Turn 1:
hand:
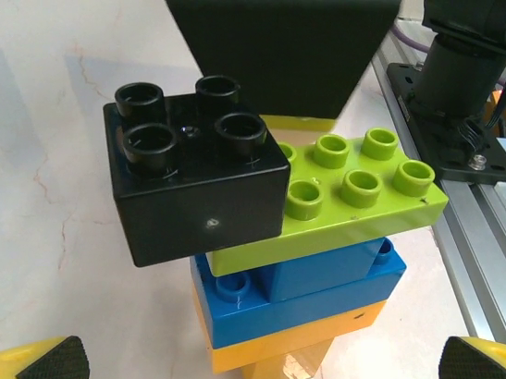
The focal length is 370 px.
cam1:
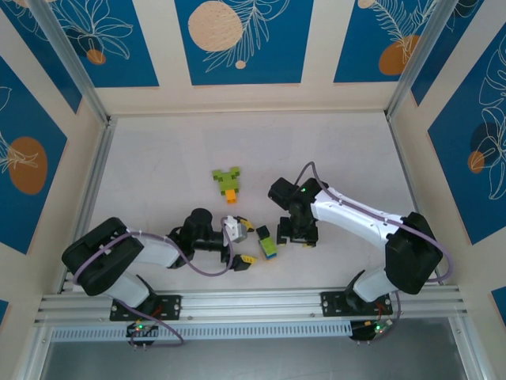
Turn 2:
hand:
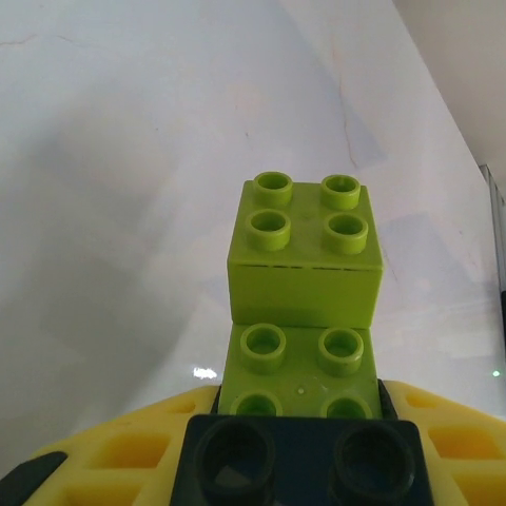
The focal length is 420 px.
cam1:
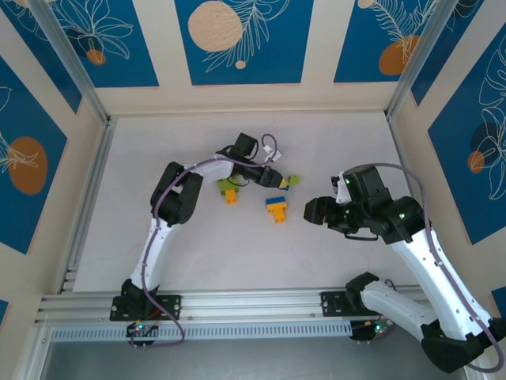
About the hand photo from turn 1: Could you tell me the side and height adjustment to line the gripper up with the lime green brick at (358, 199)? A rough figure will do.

22 mm to the right and 39 mm up.

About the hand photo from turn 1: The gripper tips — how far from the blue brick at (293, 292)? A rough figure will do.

About 19 mm.

